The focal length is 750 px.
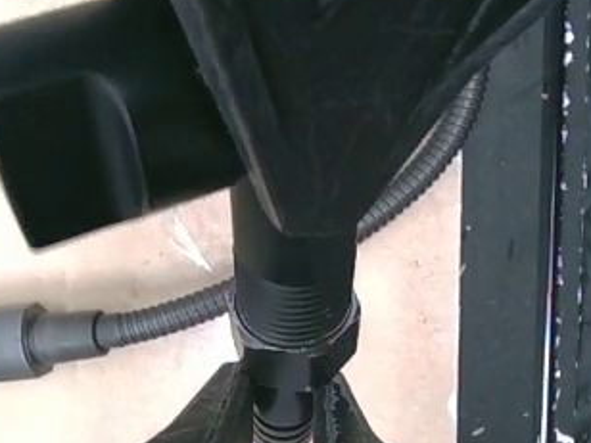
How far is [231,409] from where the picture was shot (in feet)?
0.371

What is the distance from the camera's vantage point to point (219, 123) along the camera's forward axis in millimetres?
84

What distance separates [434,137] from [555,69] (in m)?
0.058

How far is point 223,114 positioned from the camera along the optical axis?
0.081 metres

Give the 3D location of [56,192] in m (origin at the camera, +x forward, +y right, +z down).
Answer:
(0.084, -0.026, -0.003)

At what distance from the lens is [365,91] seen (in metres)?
0.078

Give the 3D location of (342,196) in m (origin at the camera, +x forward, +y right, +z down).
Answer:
(0.091, 0.006, -0.003)

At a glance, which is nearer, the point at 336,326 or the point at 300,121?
the point at 300,121

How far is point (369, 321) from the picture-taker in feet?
1.071

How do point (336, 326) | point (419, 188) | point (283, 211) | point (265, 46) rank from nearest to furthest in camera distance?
point (265, 46), point (283, 211), point (336, 326), point (419, 188)

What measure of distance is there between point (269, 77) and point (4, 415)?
0.325 m

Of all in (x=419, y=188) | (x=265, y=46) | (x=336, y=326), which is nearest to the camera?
(x=265, y=46)

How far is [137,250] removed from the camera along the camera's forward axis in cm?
33.4

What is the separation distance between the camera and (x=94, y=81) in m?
0.078

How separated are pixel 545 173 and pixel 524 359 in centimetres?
8.1

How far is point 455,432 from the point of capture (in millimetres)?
328

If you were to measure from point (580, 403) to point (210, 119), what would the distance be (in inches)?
11.20

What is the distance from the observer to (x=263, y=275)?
117 mm

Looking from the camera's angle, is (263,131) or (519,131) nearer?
(263,131)

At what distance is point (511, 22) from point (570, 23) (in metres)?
0.251

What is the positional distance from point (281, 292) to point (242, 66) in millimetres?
55

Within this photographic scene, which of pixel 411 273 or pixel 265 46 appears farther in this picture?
pixel 411 273

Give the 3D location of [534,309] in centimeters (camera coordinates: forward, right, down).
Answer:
(31.9, 10.3, 3.8)
